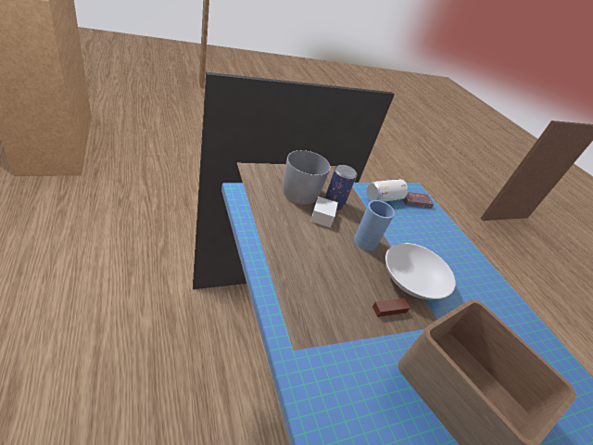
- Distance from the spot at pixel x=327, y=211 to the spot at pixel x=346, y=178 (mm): 108 millimetres
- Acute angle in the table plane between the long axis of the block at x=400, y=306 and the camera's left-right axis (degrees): 17°
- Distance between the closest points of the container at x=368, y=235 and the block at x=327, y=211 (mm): 70 millimetres
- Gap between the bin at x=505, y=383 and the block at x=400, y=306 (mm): 75 millimetres
